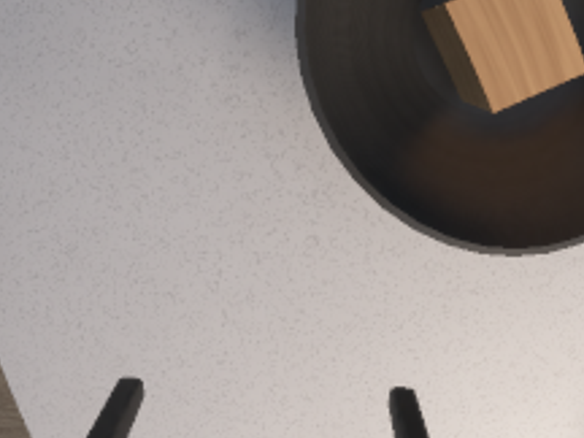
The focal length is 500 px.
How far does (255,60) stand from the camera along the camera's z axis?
199 millimetres

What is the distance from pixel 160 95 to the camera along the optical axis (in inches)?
8.07

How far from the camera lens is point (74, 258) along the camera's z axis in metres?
0.232

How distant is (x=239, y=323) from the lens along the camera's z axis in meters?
0.239

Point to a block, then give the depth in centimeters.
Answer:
[506,39], 14.9 centimeters

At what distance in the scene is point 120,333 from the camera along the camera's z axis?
0.245m

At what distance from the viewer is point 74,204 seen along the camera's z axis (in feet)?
0.731

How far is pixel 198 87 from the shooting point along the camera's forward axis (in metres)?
0.203

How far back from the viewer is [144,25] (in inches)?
7.68

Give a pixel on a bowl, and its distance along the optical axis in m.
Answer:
[404, 85], 0.193 m
